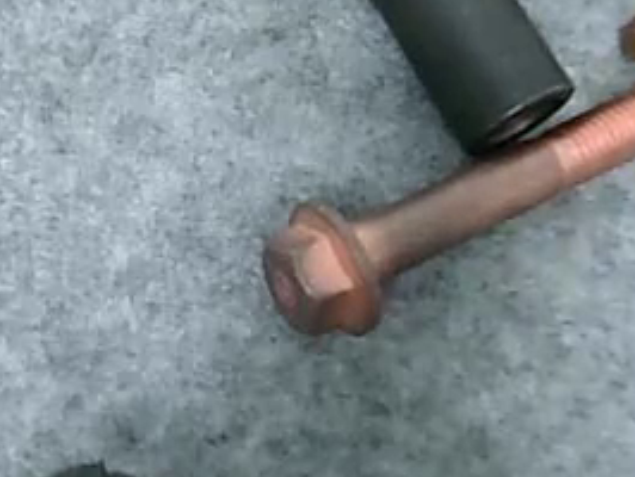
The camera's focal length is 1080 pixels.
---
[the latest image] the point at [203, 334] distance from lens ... 16.0 cm
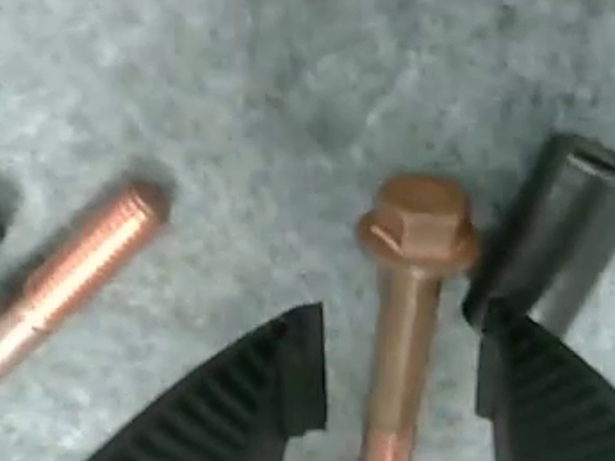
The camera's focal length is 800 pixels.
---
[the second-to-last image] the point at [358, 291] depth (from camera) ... 14.9 cm
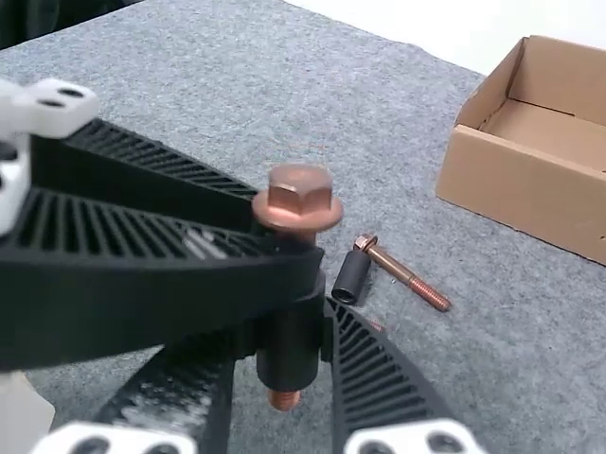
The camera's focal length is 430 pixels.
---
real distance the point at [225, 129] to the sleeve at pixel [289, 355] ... 33.1 cm
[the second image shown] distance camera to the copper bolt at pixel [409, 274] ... 12.8 cm
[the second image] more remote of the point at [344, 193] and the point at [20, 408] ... the point at [20, 408]
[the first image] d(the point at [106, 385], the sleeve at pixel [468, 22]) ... 7.6 cm
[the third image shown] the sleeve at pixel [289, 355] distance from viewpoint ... 11.9 cm
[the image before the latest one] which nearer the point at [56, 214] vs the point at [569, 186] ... the point at [569, 186]
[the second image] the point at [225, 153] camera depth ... 13.5 cm
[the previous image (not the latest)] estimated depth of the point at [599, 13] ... 12.1 cm
